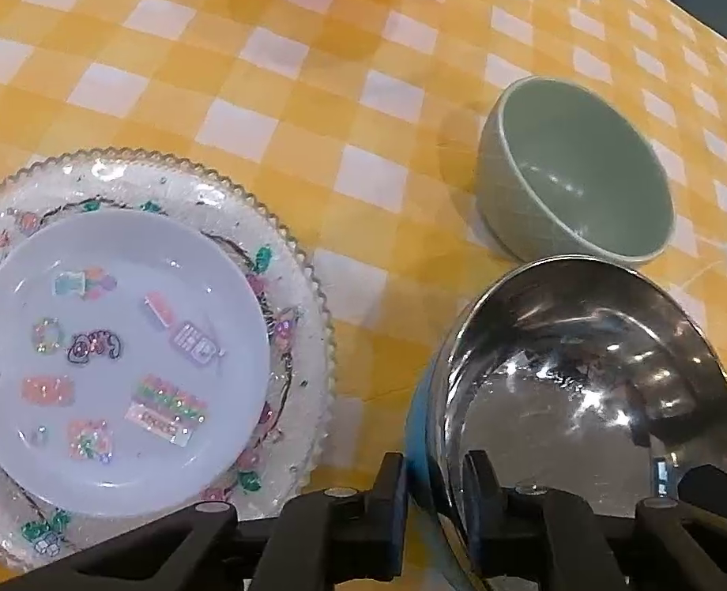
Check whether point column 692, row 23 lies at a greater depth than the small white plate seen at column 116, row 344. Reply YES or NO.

YES

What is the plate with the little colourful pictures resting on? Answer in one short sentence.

It is resting on a larger clear plate with a beaded rim.

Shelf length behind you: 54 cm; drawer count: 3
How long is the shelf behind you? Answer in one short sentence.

The shelf behind you is 54 cm long.

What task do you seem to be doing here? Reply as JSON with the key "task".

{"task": "handling or arranging dishes on a table"}

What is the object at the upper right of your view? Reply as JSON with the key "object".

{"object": "pale green bowl"}

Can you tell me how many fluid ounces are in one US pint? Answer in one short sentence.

One US pint is 16 US fluid ounces.

